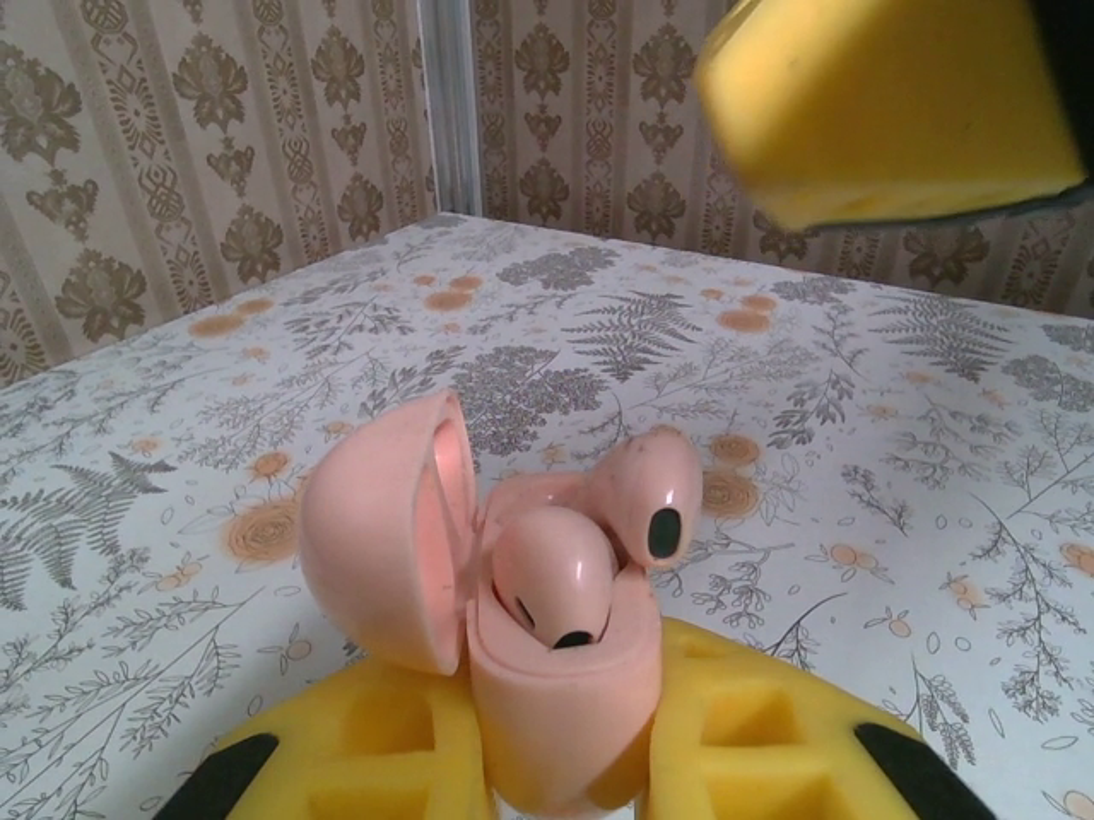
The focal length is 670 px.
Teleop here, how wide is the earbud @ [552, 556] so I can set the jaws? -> Approximately 1.3 cm
